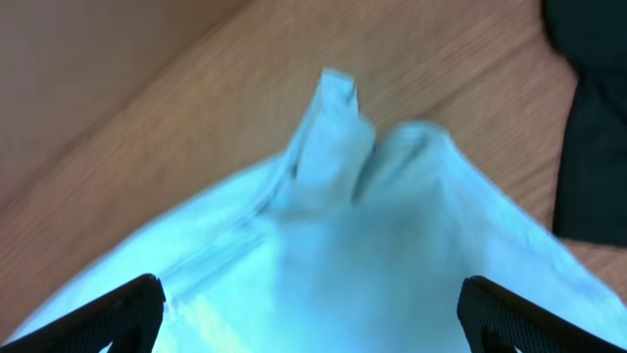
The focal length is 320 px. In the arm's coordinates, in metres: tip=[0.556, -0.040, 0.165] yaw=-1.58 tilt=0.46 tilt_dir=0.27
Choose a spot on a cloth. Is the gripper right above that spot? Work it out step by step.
Cloth: at (314, 259)
Spot straight below the gripper: (339, 220)
Error right in the picture ~ -0.020 m
Error up in the picture ~ -0.033 m
Picture right, in the arm's axes = (cos(yaw), sin(yaw)) = (cos(-1.58), sin(-1.58)) = (-0.009, -1.000)
Picture up, in the arm's axes = (-sin(yaw), cos(yaw)) = (1.000, -0.009)
Move = error right * picture right + error up * picture up = -0.020 * (-0.009, -1.000) + (-0.033) * (1.000, -0.009) = (-0.033, 0.020) m
Goal = tip + move = (0.556, -0.040) + (-0.033, 0.020) = (0.523, -0.020) m
Length of the move = sqrt((-0.033)**2 + 0.020**2) = 0.039 m
Lined up (within 0.02 m)? 0.039 >= 0.02, so no
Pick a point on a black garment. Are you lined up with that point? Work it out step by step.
Black garment: at (586, 23)
Spot straight below the gripper: (339, 220)
Error right in the picture ~ 0.179 m
Error up in the picture ~ 0.150 m
Picture right, in the arm's axes = (cos(yaw), sin(yaw)) = (cos(-1.58), sin(-1.58)) = (-0.009, -1.000)
Picture up, in the arm's axes = (-sin(yaw), cos(yaw)) = (1.000, -0.009)
Move = error right * picture right + error up * picture up = 0.179 * (-0.009, -1.000) + 0.150 * (1.000, -0.009) = (0.148, -0.180) m
Goal = tip + move = (0.556, -0.040) + (0.148, -0.180) = (0.704, -0.220) m
Length of the move = sqrt(0.148**2 + (-0.180)**2) = 0.233 m
Lined up (within 0.02 m)? 0.233 >= 0.02, so no
